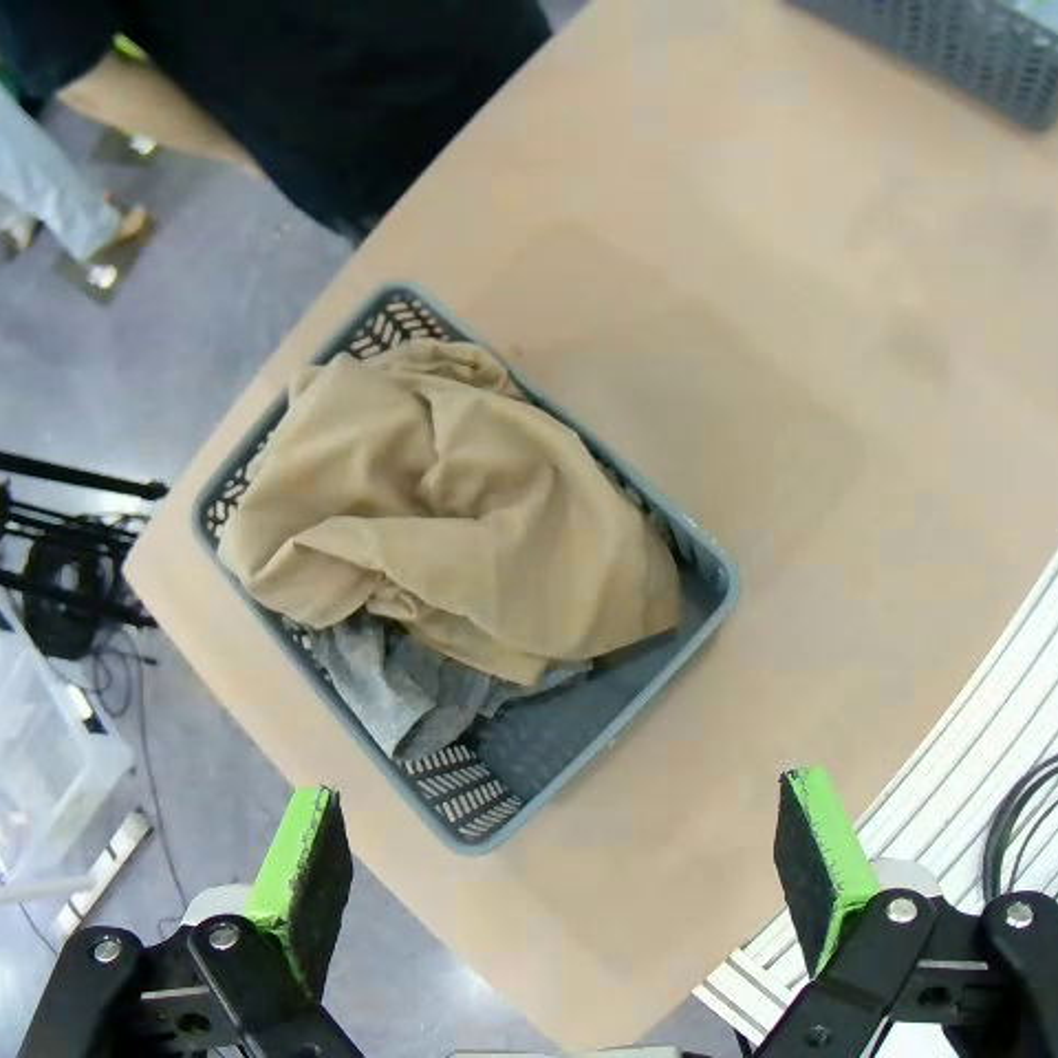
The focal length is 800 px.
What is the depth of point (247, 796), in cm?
158.9
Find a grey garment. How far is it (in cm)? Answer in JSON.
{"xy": [417, 699], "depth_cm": 45.0}
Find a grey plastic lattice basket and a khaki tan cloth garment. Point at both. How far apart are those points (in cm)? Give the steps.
Grey plastic lattice basket: pixel (474, 792), depth ≈ 49.5 cm
Khaki tan cloth garment: pixel (422, 497), depth ≈ 44.1 cm
Offset in the image plane ≈ 18.8 cm
Depth offset = 49.5 − 44.1 = 5.4 cm
Total distance = √(offset in the image plane² + depth offset²) = √(18.8² + 5.4²) = 19.6 cm
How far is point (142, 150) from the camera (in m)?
2.04
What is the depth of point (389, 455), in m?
0.43
